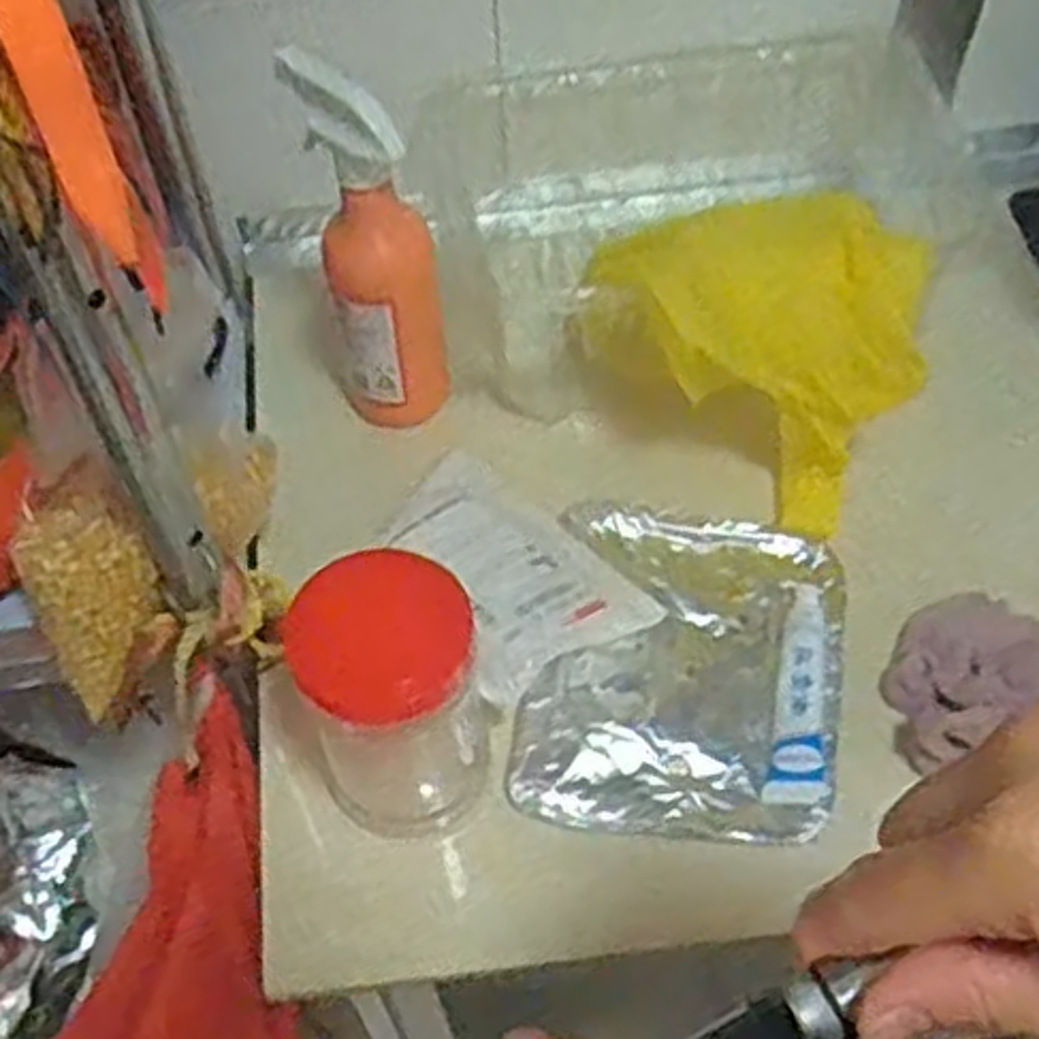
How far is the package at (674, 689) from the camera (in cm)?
71.6
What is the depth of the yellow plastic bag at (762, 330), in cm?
69.5
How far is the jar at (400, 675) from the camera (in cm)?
64.4
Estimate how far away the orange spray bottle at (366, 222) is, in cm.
74.0
